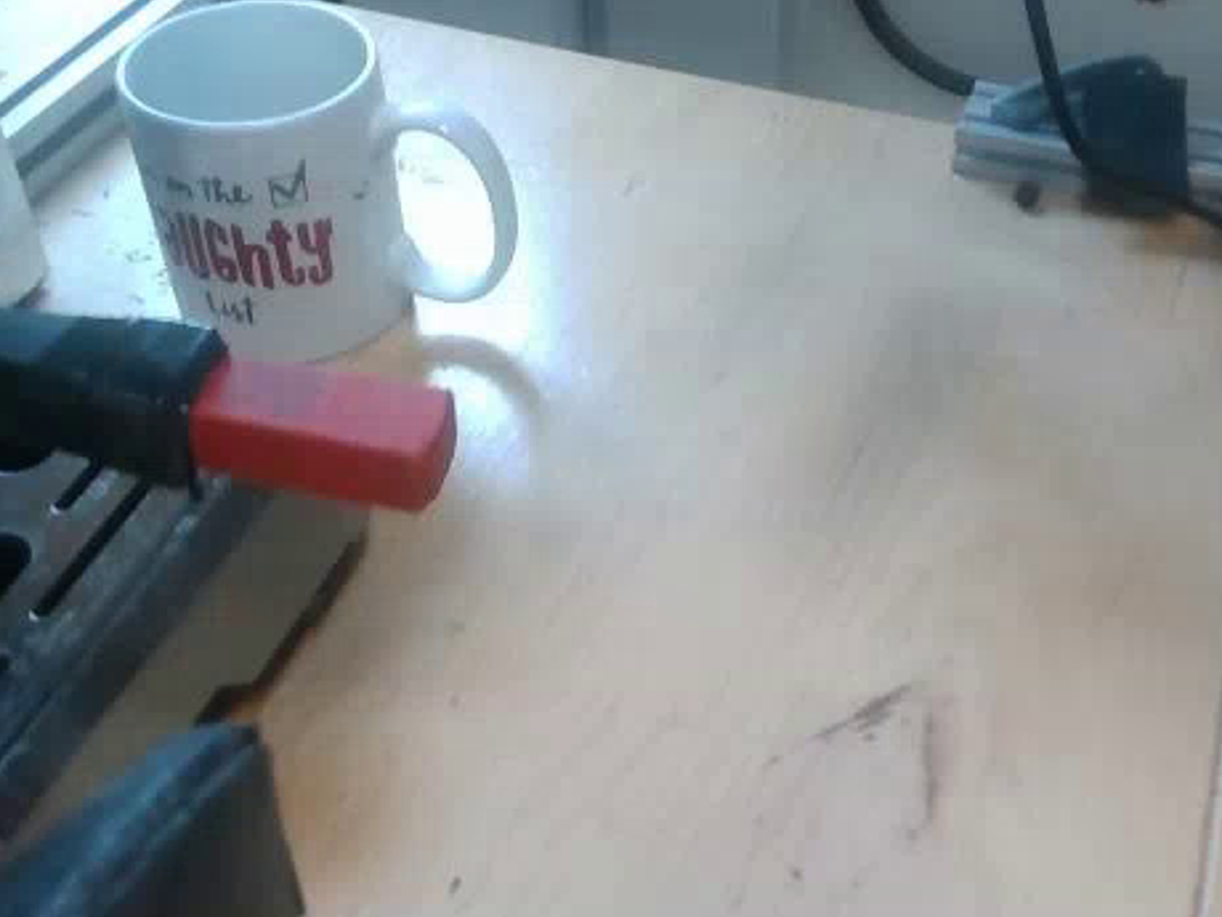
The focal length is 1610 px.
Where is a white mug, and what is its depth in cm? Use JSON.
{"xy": [264, 128], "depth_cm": 48.3}
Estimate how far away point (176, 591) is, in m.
0.402
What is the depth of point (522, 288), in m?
0.580
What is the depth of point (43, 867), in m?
0.094
